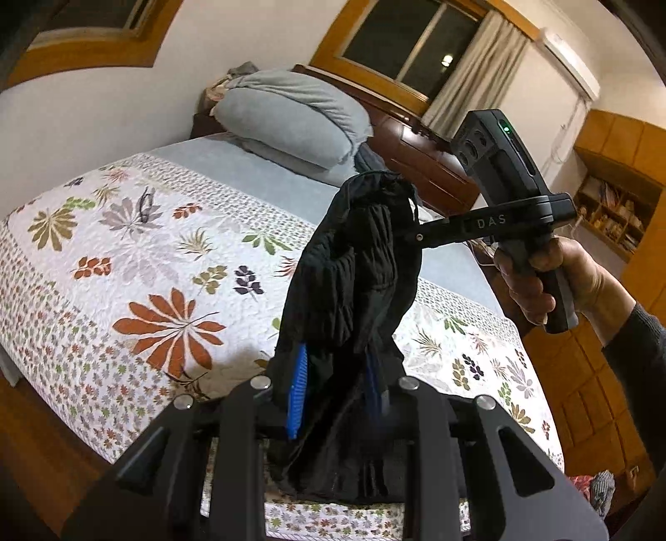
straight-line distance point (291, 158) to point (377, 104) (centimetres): 105.4
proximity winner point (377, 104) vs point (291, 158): point (291, 158)
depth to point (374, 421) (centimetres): 7.0
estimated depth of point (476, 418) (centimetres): 6.2
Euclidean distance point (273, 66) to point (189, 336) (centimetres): 219.0
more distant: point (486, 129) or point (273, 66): point (273, 66)
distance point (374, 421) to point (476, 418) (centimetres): 3.3
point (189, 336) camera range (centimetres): 34.1
